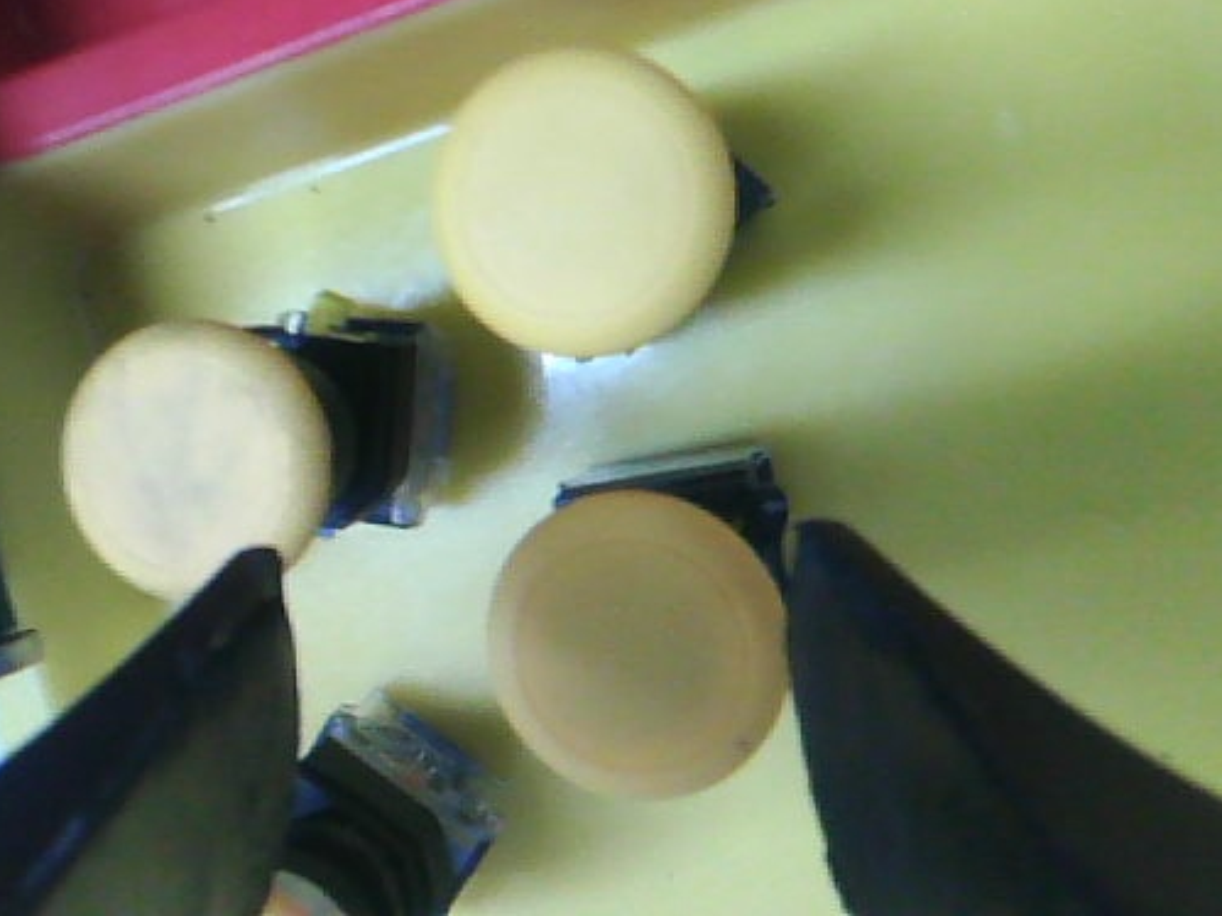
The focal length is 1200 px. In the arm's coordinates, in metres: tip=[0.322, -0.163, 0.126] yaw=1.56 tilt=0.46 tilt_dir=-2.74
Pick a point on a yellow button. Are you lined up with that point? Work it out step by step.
Yellow button: at (581, 192)
Where the gripper would land: (617, 565)
Offset right in the image: about -0.003 m
Offset up in the image: about 0.048 m
Image right, in the arm's axes = (cos(yaw), sin(yaw)) = (cos(1.56), sin(1.56)) = (0.011, 1.000)
Image up, in the arm's axes = (-sin(yaw), cos(yaw)) = (-1.000, 0.011)
Move = offset right * image right + offset up * image up = -0.003 * (0.011, 1.000) + 0.048 * (-1.000, 0.011) = (-0.048, -0.002) m
Goal = tip + move = (0.322, -0.163) + (-0.048, -0.002) = (0.274, -0.165) m
Length of the move = sqrt((-0.048)^2 + (-0.002)^2) = 0.048 m
Lined up (within 0.02 m)? 0.048 >= 0.02, so no
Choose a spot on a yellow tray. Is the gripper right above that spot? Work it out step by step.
Yellow tray: at (1007, 45)
Where the gripper would land: (617, 565)
Offset right in the image: about 0.061 m
Offset up in the image: about 0.082 m
Image right, in the arm's axes = (cos(yaw), sin(yaw)) = (cos(1.56), sin(1.56)) = (0.011, 1.000)
Image up, in the arm's axes = (-sin(yaw), cos(yaw)) = (-1.000, 0.011)
Move = offset right * image right + offset up * image up = 0.061 * (0.011, 1.000) + 0.082 * (-1.000, 0.011) = (-0.081, 0.062) m
Goal = tip + move = (0.322, -0.163) + (-0.081, 0.062) = (0.241, -0.101) m
Length of the move = sqrt((-0.081)^2 + 0.062^2) = 0.102 m
Lined up (within 0.02 m)? 0.102 >= 0.02, so no
